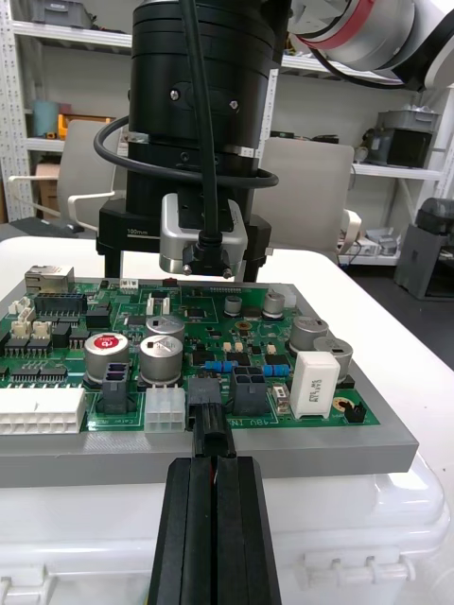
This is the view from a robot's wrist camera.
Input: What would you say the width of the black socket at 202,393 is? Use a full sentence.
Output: The black socket at 202,393 is roughly 1.2 centimetres across.
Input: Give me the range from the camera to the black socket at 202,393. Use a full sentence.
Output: Relative to the camera, the black socket at 202,393 sits at a depth of 14.0 centimetres.
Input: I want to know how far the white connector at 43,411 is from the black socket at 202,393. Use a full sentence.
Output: Measured in 3D, the distance from the white connector at 43,411 to the black socket at 202,393 is 5.6 centimetres.
